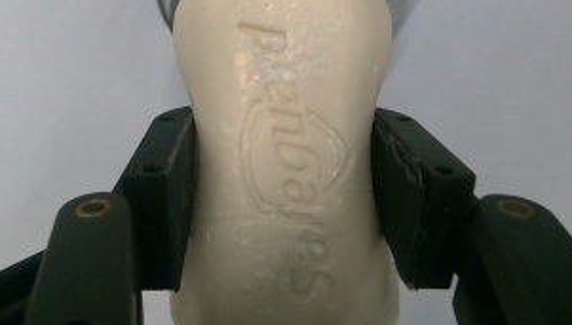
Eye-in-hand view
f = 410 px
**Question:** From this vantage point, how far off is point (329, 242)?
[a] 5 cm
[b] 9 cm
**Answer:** b

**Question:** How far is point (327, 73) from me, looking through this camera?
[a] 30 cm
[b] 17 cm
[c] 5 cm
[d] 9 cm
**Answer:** d

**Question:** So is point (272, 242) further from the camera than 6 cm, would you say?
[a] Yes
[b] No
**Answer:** a

